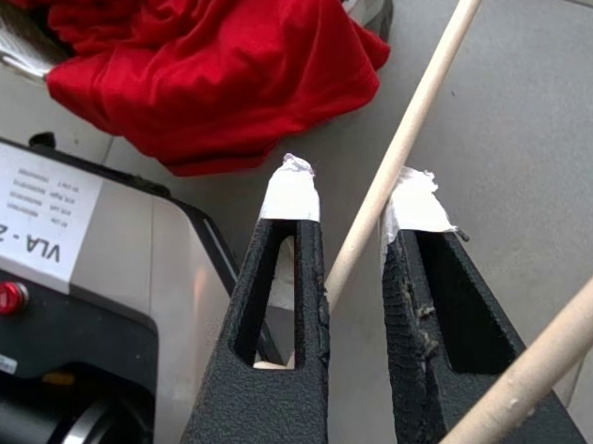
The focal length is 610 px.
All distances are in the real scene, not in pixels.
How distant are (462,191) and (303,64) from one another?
38.0 centimetres

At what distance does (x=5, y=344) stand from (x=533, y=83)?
592 mm

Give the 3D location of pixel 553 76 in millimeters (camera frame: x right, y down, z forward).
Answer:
(286, -162, 675)

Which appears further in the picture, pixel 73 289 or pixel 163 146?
pixel 73 289

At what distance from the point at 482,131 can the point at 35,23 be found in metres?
0.47

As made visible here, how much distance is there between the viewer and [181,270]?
472 mm

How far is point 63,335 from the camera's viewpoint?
1.613 ft

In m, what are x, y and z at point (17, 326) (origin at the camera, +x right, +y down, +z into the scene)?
(-0.227, 0.085, 0.497)

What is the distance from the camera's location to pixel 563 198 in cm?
67.0

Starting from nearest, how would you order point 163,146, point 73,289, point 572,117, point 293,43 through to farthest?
point 293,43
point 163,146
point 73,289
point 572,117

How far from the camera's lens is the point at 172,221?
47.5 cm

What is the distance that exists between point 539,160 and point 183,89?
1.483ft

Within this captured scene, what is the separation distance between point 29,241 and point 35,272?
25mm

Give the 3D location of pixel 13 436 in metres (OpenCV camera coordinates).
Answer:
(-0.247, 0.187, 0.536)

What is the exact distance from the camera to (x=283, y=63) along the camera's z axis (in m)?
0.36

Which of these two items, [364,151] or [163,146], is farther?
[364,151]

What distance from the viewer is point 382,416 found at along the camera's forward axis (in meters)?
0.68

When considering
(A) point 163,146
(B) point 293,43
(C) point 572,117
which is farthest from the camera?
(C) point 572,117

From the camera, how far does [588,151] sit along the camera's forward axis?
667 mm

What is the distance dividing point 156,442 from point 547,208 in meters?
0.47

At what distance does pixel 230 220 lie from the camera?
70.9 centimetres

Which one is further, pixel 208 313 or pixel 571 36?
pixel 571 36

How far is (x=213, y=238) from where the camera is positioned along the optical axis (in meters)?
0.50
